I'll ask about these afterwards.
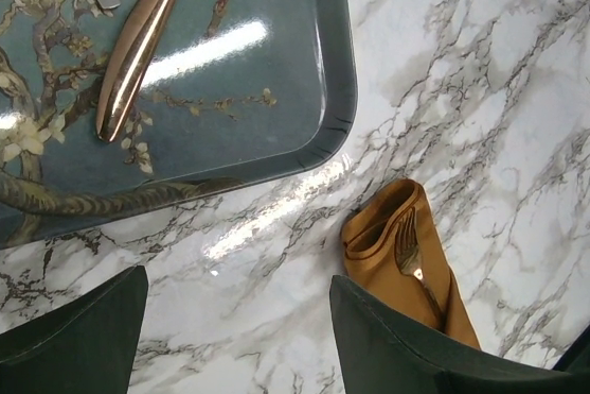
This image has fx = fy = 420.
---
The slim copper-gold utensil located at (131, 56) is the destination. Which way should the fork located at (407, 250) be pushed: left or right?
Left.
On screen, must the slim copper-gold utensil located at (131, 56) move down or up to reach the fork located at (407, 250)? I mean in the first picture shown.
Down.
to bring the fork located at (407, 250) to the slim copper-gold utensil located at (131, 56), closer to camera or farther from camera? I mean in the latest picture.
Closer.
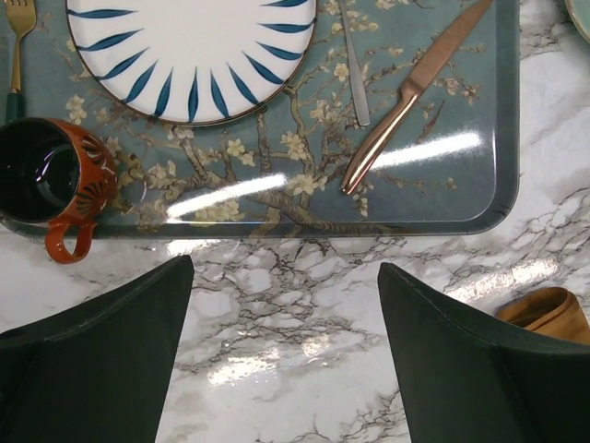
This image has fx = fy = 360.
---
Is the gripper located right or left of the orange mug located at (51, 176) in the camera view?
Right.
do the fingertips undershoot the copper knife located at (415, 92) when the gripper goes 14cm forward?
Yes.
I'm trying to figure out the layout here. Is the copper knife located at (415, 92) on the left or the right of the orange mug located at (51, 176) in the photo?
Right.
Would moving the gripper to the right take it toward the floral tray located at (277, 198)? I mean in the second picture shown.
No.
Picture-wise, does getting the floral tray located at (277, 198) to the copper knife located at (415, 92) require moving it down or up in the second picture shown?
Up.
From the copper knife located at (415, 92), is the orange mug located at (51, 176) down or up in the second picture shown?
Down.
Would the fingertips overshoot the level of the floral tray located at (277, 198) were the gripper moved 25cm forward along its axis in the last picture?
Yes.
